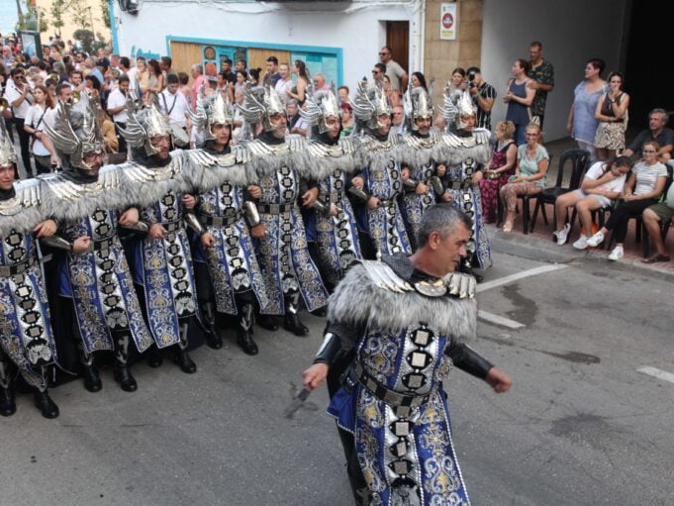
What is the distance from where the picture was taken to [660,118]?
30.5 ft

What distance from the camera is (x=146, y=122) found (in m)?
5.89

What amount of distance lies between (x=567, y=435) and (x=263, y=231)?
2.87m

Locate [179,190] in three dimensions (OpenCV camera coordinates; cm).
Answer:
(-124, -49, 607)

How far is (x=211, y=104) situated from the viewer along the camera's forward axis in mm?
6312

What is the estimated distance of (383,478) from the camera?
3.54 metres

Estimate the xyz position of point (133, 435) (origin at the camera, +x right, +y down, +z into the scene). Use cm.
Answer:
(-142, 127, 536)

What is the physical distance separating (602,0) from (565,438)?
12.0m

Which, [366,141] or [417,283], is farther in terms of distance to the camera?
[366,141]

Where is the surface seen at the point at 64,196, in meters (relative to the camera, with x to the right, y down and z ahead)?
(-1.95, -0.40, 5.50)

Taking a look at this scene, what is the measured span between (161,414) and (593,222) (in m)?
5.68

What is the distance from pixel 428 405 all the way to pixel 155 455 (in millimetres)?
2330

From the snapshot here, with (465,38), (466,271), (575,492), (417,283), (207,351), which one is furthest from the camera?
(465,38)

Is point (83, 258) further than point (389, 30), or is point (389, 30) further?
point (389, 30)

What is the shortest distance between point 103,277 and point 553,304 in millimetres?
4264

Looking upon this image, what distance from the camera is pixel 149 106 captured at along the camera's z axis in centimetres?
607

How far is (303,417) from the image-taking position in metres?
5.54

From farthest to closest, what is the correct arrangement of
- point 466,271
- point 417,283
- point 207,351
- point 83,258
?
point 466,271
point 207,351
point 83,258
point 417,283

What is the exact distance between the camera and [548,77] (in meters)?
12.0

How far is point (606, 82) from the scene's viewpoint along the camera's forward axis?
36.8 feet

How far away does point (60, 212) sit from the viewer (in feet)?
17.9

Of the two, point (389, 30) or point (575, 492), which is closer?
point (575, 492)

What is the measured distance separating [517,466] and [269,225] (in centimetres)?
296
